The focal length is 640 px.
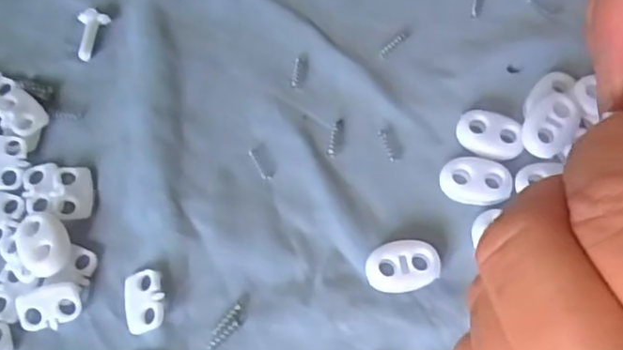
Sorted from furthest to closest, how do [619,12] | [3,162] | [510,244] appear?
1. [3,162]
2. [619,12]
3. [510,244]

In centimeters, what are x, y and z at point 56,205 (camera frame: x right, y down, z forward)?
(-8.2, 1.0, 20.5)

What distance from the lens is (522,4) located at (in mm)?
231

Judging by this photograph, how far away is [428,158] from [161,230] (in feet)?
0.295

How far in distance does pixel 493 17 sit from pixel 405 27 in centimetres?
3.2

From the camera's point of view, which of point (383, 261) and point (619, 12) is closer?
point (619, 12)

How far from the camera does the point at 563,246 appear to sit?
10.8 cm

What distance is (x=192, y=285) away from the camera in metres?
0.197

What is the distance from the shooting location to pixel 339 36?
0.230 metres

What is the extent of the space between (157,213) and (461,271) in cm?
9.8

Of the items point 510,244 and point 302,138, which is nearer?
point 510,244

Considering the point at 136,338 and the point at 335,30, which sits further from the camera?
the point at 335,30

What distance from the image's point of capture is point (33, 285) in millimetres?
194

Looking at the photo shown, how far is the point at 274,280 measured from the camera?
7.77 inches

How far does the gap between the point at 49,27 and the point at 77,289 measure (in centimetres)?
10.3

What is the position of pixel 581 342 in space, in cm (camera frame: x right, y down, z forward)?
(4.2, 2.6, 10.0)

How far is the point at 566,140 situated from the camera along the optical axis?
0.199 meters

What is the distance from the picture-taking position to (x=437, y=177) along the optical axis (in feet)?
0.678

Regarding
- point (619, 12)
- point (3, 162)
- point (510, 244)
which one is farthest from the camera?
point (3, 162)

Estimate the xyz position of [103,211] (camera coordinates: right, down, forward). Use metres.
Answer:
(-0.068, 0.012, 0.208)

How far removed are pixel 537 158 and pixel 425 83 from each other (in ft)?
0.151

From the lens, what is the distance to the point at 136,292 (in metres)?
0.193

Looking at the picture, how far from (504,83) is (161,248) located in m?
0.127
